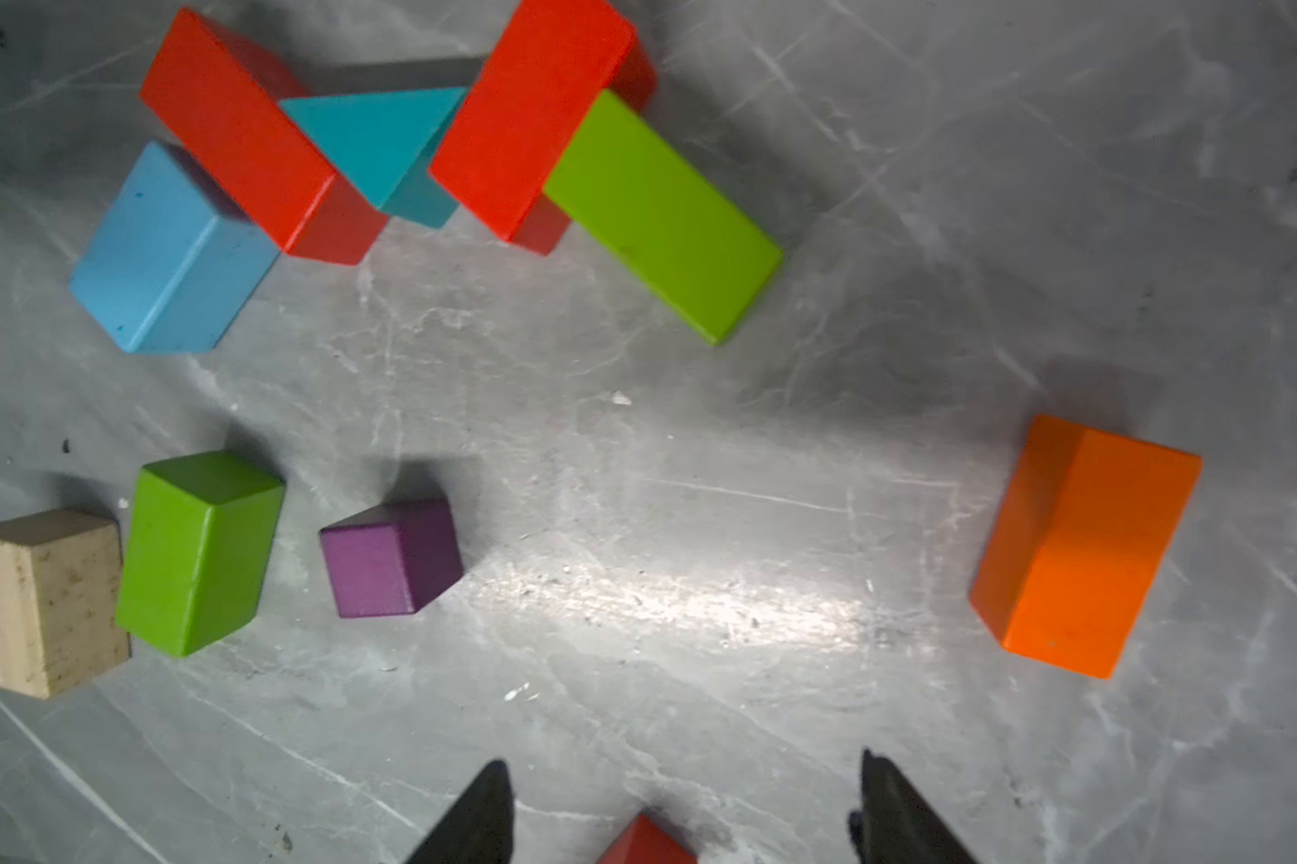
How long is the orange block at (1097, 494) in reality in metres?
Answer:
about 0.059 m
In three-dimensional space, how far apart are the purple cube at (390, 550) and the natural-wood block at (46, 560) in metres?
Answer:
about 0.149 m
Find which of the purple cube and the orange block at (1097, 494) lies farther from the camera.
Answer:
the purple cube
